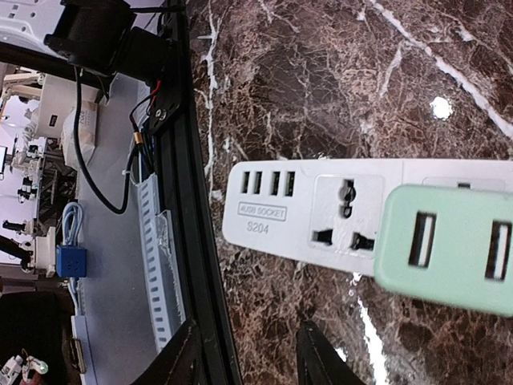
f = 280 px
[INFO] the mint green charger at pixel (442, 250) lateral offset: 41 mm right.
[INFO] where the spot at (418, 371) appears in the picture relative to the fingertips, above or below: Below.
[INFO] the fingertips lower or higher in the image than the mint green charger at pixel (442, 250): Lower.
